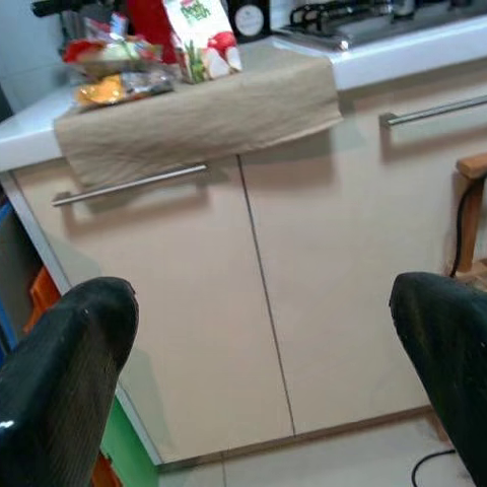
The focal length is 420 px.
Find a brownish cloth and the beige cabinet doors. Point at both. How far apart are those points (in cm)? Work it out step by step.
Brownish cloth: pixel (199, 116), depth ≈ 47.8 cm
Beige cabinet doors: pixel (309, 255), depth ≈ 62.7 cm
Difference in the image plane ≈ 22.6 cm
Depth difference = 62.7 - 47.8 = 14.9 cm
Straight-line distance = √(difference in the image plane² + depth difference²) = √(22.6² + 14.9²) = 27.1 cm
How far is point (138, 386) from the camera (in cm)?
73.6
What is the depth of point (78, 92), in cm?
49.6
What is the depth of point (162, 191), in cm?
54.3
